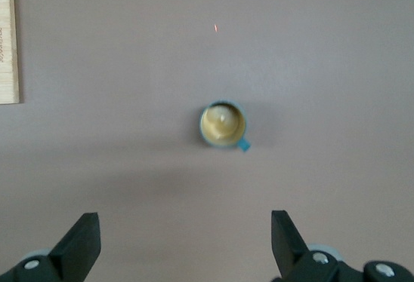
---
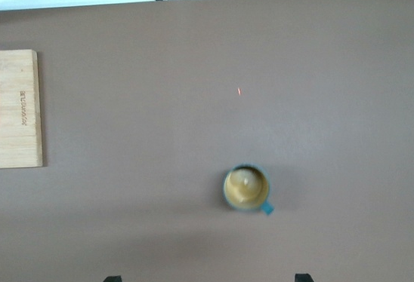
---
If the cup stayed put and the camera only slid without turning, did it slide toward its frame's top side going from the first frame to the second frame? yes
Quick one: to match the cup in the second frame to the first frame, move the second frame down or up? up
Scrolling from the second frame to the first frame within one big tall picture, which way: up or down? down
